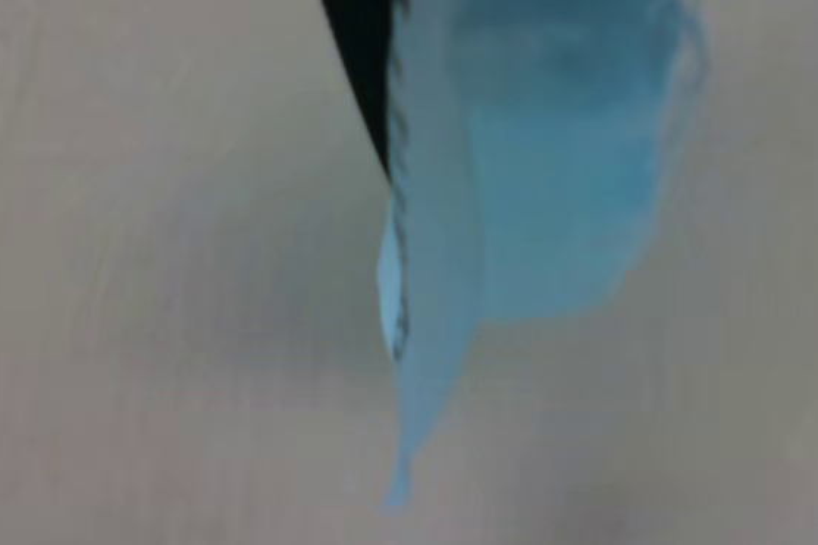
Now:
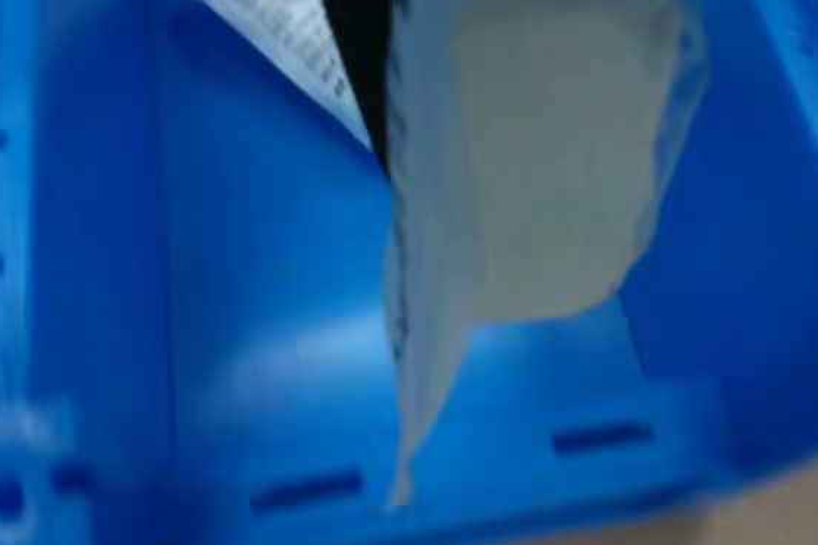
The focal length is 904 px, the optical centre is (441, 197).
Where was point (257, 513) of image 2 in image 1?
out of view
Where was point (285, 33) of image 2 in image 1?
out of view
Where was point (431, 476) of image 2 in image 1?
out of view
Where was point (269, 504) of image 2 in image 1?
out of view
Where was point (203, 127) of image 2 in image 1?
out of view
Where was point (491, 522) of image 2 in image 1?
out of view
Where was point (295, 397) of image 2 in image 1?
out of view
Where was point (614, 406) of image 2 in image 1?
out of view
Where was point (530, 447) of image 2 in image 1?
out of view
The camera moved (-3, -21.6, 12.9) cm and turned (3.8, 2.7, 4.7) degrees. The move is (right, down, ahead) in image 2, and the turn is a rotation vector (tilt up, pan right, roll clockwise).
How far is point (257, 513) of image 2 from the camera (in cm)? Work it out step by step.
Same point in image 1: out of view, so can't triangulate
Estimated depth ≈ 17.3 cm
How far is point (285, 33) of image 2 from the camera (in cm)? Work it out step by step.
Same point in image 1: out of view, so can't triangulate
Estimated depth ≈ 27.4 cm
